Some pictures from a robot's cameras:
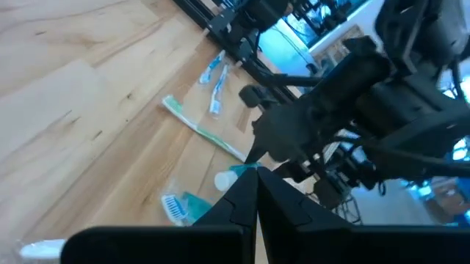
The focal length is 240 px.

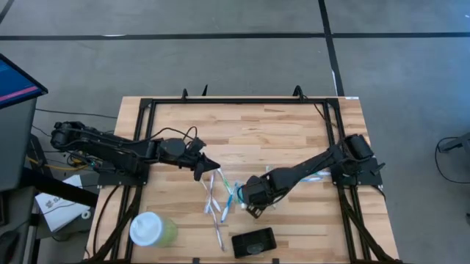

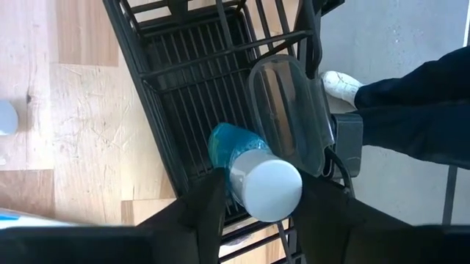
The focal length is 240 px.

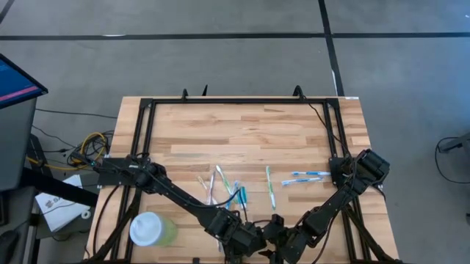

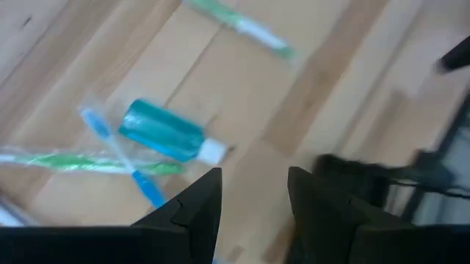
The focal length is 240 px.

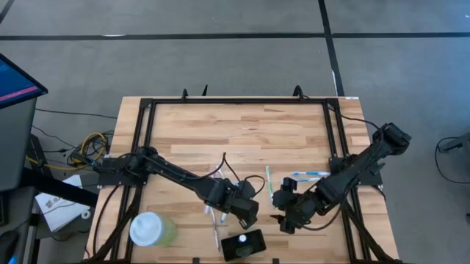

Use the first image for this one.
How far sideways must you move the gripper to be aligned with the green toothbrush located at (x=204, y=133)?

left: 6.2 centimeters

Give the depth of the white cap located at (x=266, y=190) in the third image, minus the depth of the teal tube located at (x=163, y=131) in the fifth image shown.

-12.5 centimeters

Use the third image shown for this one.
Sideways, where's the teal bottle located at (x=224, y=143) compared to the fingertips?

left: 1.6 centimeters

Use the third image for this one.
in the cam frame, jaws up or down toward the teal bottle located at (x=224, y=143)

up

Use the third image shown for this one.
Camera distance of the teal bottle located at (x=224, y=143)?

12.0 centimeters

